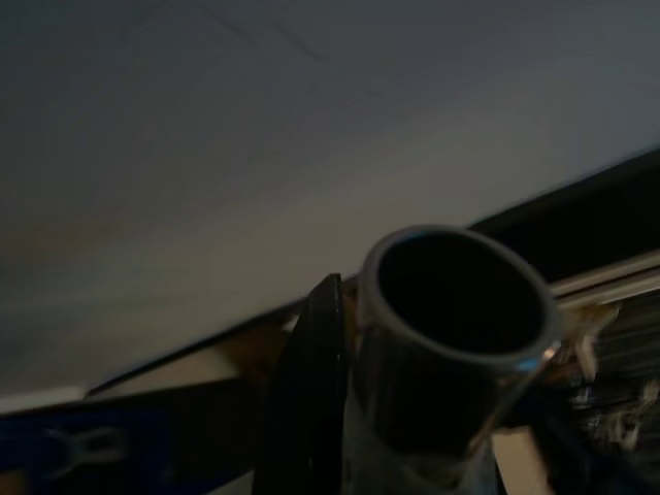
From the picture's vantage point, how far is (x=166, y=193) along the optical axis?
0.161 metres

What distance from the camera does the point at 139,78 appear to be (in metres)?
0.104

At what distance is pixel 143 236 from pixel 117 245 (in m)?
0.015

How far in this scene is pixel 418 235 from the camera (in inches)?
2.58

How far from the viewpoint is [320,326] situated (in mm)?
81

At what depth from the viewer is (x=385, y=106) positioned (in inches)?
5.90

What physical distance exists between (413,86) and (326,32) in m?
0.046

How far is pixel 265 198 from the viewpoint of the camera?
190mm

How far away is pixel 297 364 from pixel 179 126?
0.287ft

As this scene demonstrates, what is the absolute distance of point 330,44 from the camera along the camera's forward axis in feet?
0.371

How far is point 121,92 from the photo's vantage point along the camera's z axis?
0.348ft

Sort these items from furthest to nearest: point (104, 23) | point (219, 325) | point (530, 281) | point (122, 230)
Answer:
point (219, 325) > point (122, 230) > point (104, 23) > point (530, 281)

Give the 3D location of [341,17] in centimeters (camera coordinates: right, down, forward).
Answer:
(0.3, -6.0, 10.5)

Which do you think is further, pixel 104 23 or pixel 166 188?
pixel 166 188

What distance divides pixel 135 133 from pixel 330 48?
0.063m

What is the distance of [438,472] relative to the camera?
0.215 ft

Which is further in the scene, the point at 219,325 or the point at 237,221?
the point at 219,325

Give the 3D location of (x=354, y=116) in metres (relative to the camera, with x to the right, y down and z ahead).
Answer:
(0.009, -0.048, 0.150)

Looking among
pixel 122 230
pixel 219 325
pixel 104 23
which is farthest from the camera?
pixel 219 325

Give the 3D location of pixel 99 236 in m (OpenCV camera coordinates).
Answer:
(-0.102, -0.005, 0.181)

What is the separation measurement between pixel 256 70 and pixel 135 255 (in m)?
0.134

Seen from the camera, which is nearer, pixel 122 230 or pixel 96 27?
pixel 96 27

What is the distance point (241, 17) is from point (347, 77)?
4.2cm
